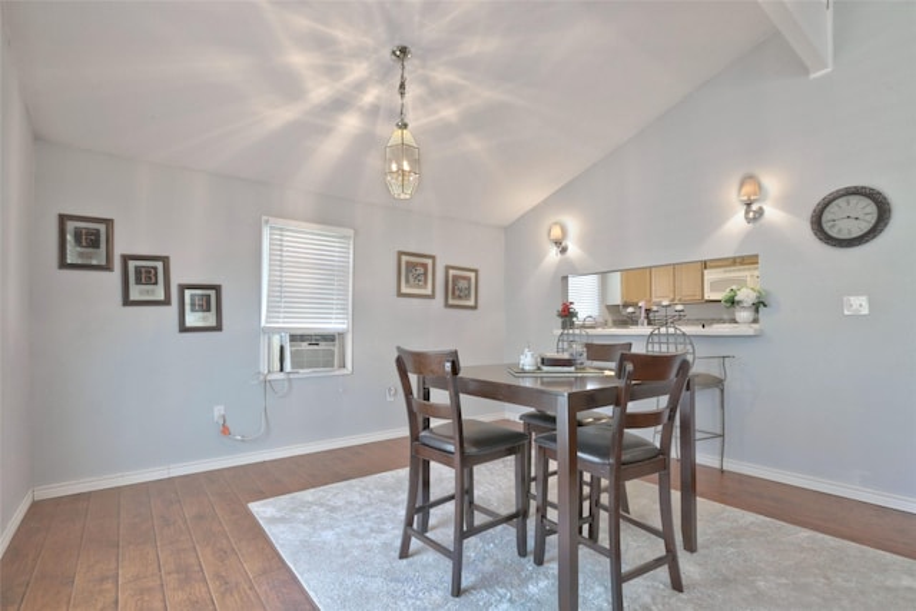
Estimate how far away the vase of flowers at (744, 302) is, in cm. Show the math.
Opposite edges: (721, 302), (766, 302)
True size ≈ 33.6 cm
Size in the image = 766 - 721 = 45 px
Focal length ≈ 450 px
Depth = focal length * true size / size in the image = 450 * 33.6 / 45 = 336.0 cm
